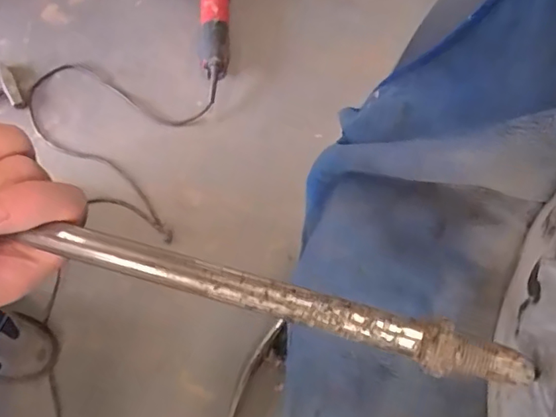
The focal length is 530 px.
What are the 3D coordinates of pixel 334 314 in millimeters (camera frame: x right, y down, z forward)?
(22, 41, 208)

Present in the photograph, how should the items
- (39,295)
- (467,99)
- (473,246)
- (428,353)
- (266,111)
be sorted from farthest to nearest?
(266,111), (39,295), (467,99), (473,246), (428,353)

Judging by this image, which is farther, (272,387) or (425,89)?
(272,387)

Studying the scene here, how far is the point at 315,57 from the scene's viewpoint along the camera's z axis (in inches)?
41.18

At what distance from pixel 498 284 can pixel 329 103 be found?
0.795 metres

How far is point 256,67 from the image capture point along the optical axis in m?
1.046

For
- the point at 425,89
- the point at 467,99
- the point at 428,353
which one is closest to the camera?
the point at 428,353

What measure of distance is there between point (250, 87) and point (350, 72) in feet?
0.649

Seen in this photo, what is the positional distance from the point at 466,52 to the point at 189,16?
856 mm

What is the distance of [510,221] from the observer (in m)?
0.235

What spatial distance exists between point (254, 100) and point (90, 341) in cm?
53.4

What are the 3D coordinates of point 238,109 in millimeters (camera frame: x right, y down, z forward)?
(-78, -194, 1029)

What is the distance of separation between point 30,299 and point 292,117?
22.06 inches

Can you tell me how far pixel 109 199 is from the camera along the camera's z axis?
967 millimetres

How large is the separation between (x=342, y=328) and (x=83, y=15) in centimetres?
109.6

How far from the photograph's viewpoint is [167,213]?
3.154 ft

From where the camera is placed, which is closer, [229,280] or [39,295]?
[229,280]

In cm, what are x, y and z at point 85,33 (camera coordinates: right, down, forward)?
(-40.2, -36.6, 108.4)

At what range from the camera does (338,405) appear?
28.0cm

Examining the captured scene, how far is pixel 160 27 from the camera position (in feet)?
3.475

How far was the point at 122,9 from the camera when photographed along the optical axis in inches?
42.87

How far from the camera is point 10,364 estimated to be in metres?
0.844

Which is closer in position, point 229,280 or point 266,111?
point 229,280
